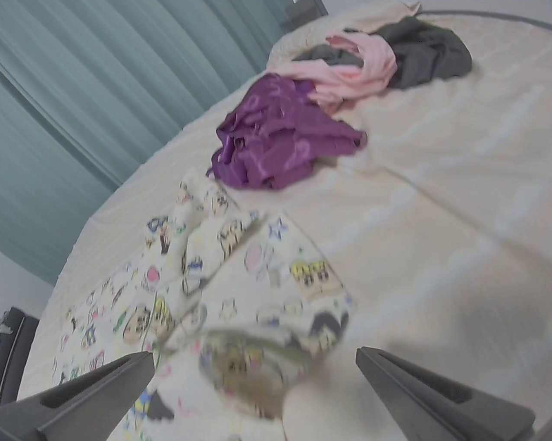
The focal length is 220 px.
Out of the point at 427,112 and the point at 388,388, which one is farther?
the point at 427,112

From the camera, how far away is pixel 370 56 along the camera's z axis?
0.923ft

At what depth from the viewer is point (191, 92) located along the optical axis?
1.279m

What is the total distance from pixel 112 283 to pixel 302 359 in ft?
1.360

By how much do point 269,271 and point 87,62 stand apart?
169.6 centimetres

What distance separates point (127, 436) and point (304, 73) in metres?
0.512

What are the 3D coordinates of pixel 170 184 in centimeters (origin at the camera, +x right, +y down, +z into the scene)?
(-28.5, -10.1, 56.6)

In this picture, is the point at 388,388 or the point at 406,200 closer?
the point at 388,388

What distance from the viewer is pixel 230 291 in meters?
0.209

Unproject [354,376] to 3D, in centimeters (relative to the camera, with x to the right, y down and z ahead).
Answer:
(5.1, 9.4, 11.6)

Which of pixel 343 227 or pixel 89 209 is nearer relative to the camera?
pixel 343 227

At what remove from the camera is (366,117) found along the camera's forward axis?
296 millimetres

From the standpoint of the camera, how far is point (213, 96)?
4.386 feet

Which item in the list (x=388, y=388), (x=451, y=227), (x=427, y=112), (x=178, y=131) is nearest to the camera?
(x=388, y=388)

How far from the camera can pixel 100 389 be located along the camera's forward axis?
4.3 cm

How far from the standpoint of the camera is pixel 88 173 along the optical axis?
1277 millimetres

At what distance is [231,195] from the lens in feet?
1.067

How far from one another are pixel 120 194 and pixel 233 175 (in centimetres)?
102.1

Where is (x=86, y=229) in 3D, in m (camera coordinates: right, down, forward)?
(-1.095, 0.028, 1.028)

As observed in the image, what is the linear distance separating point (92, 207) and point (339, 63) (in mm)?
1885

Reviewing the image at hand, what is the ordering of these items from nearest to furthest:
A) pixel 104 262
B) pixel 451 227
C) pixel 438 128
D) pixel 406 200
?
pixel 451 227
pixel 406 200
pixel 438 128
pixel 104 262

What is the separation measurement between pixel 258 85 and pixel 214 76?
123.5cm

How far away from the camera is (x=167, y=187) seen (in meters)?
0.563
